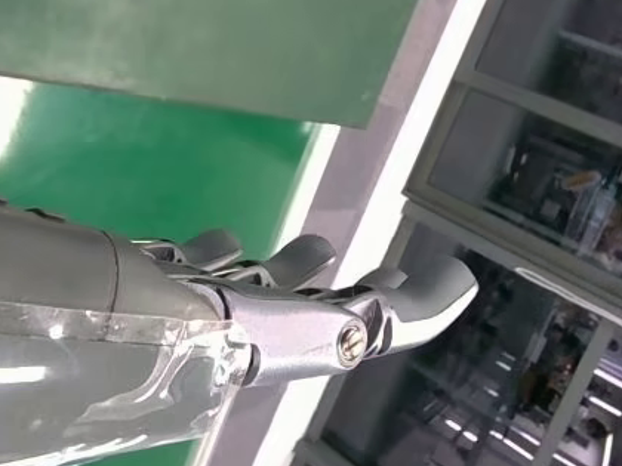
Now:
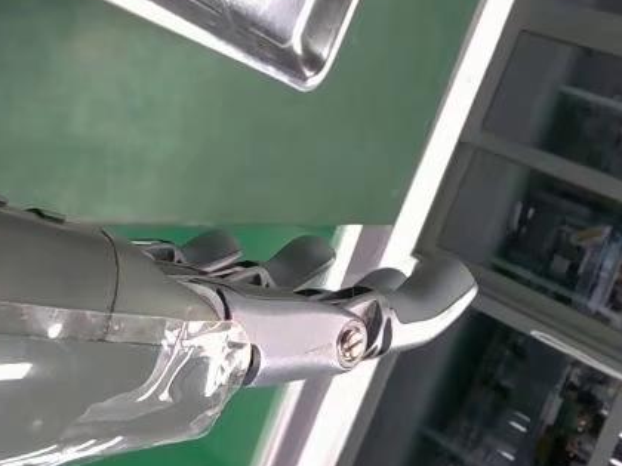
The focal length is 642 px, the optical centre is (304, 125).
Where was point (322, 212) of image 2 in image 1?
[288, 107]
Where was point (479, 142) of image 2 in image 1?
[472, 83]
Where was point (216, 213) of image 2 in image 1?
[172, 90]
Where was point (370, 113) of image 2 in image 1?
[340, 8]
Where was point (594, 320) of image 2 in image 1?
[581, 261]
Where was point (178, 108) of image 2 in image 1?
out of view
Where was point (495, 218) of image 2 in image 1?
[488, 162]
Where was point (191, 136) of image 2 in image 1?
[142, 2]
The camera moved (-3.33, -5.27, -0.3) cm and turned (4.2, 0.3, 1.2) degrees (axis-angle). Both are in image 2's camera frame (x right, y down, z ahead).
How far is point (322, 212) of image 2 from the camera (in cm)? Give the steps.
Same point in image 1: (288, 107)
Lens distortion: small
Without the rotation = (288, 107) rotated by (-4.2, -0.3, -1.2) degrees = (285, 154)
Parallax in y = 154 − 212 = -58 px
Pixels from centre = 154 − 125 = 29 px
Depth = (focal length × move down − pixels from centre × move ahead) ÷ parallax = (642 × (-5.27) − 29 × (-0.3)) ÷ (-58) = (-3383.34 − (-8.7)) ÷ (-58) = -3374.64 ÷ (-58) = 58.2 cm
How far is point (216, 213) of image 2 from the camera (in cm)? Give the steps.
Same point in image 1: (172, 90)
Lens distortion: small
Without the rotation = (172, 90) rotated by (-4.2, -0.3, -1.2) degrees = (168, 140)
Parallax in y = 140 − 213 = -73 px
Pixels from centre = 140 − 125 = 15 px
Depth = (focal length × move down − pixels from centre × move ahead) ÷ parallax = (642 × (-5.27) − 15 × (-0.3)) ÷ (-73) = (-3383.34 − (-4.5)) ÷ (-73) = -3378.84 ÷ (-73) = 46.3 cm
